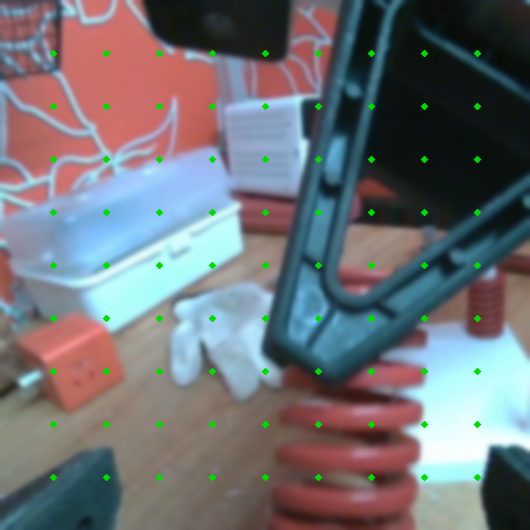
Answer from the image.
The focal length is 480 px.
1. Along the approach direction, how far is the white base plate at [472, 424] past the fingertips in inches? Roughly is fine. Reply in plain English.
Along where the gripper points, the separation between its tips and the white base plate at [472, 424] is 7in.
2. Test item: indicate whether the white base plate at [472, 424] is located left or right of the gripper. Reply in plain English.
The white base plate at [472, 424] is positioned to the gripper's right.
